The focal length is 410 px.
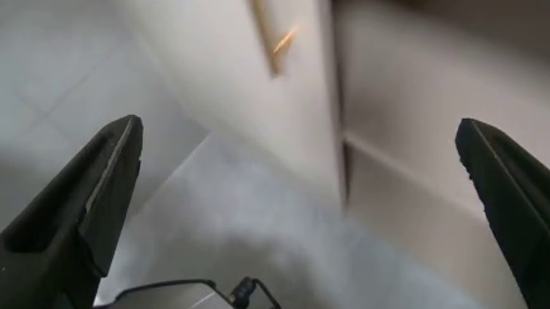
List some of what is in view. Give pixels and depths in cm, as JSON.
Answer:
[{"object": "handle", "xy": [257, 6], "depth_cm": 36.3}]

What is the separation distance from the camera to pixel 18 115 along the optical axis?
641 mm

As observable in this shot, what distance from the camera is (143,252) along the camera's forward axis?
37.36 inches

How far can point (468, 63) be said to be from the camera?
44.4 centimetres

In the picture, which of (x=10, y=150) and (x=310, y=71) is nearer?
(x=310, y=71)

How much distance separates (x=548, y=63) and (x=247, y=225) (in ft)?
2.12

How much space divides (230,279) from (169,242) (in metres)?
0.17

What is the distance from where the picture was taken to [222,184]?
96.4 cm

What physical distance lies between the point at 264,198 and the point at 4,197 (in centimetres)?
49.6

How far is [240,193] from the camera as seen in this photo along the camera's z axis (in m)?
0.94

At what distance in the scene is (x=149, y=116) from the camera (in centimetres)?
85.8

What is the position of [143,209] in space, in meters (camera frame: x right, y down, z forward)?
(-0.315, 0.132, 0.988)

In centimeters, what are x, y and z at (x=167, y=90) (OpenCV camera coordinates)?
(-22.5, -13.4, 85.5)

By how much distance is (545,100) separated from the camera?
412 mm

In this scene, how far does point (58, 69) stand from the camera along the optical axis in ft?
2.16

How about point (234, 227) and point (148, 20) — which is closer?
point (148, 20)

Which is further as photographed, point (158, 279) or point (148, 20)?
point (158, 279)

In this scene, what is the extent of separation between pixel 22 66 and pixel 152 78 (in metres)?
0.26
